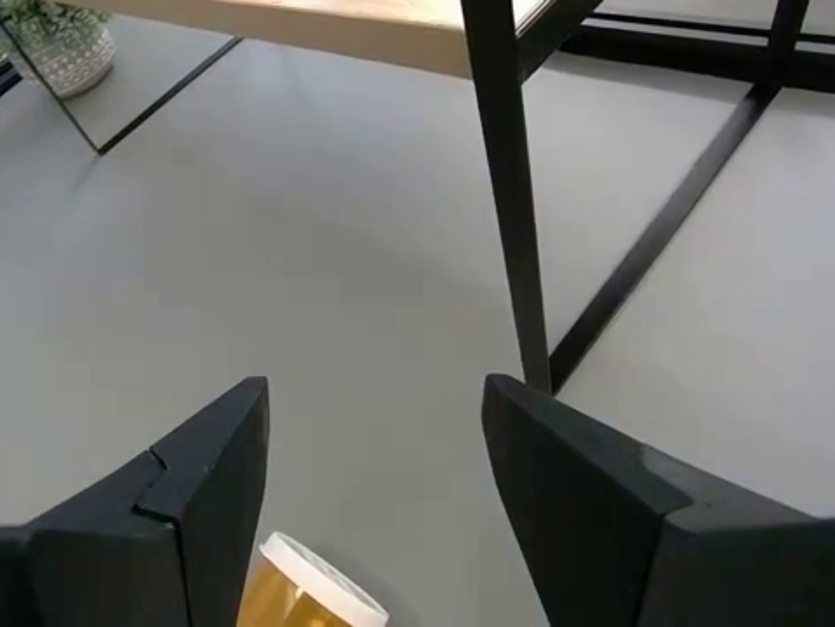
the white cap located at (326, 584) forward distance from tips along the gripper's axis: 0.035 m
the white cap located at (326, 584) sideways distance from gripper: Left by 0.013 m
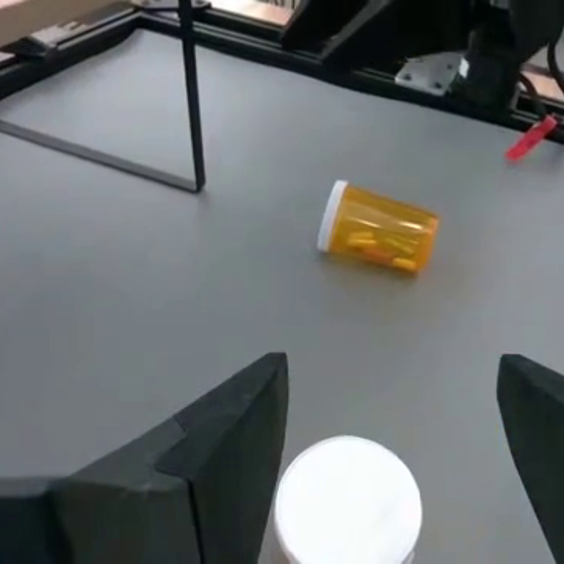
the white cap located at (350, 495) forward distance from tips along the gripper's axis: 0.028 m
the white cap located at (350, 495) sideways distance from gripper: Left by 0.010 m
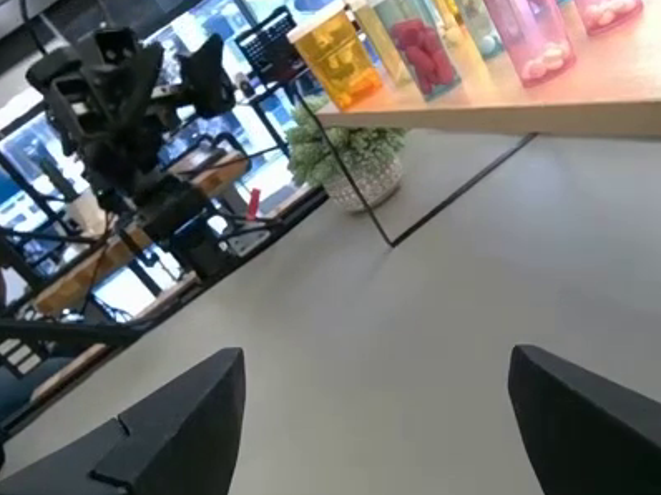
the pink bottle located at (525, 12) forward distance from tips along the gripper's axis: 0.132 m
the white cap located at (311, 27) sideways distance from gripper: Left by 0.030 m
